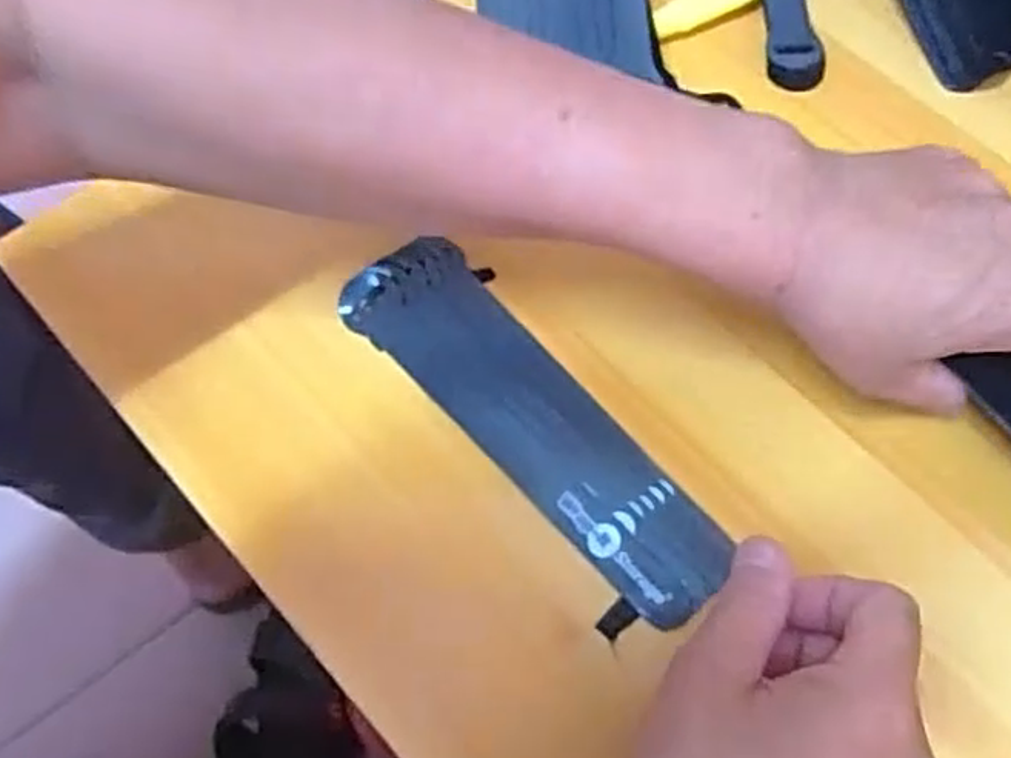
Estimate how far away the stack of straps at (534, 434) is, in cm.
41.0
